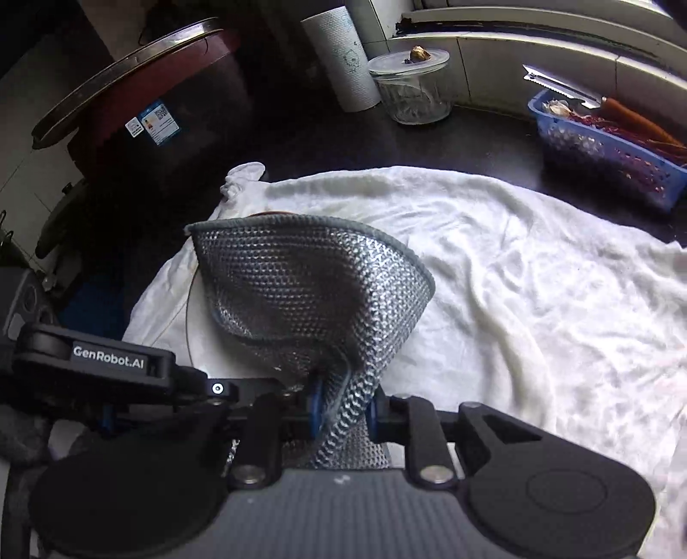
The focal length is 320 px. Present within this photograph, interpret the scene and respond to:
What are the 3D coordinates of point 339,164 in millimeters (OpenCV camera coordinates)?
(-3, -161, 347)

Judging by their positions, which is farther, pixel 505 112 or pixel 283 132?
pixel 283 132

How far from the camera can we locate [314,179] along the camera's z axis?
1.052ft

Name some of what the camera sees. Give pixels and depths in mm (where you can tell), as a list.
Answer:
- grey metallic mesh cloth [309, 292]
- dark red cooker [141, 107]: 334 mm
- paper towel roll [341, 55]: 361 mm
- lid [390, 64]: 300 mm
- bowl [191, 309]

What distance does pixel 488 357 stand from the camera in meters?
0.163

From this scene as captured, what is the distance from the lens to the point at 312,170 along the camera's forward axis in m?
0.362

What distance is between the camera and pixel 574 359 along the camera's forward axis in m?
0.142

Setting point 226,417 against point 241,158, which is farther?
point 241,158

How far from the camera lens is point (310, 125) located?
46.2 cm

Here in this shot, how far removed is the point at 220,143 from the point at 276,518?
1.788 ft

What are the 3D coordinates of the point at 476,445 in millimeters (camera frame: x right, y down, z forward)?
(33, 34, 68)

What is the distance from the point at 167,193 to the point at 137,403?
457 millimetres

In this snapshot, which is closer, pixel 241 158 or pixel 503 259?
pixel 503 259

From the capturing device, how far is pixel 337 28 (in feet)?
1.074

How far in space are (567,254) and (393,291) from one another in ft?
0.502

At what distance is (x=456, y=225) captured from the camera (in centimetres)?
22.8

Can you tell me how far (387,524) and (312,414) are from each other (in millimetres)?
55

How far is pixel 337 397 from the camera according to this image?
0.106 metres
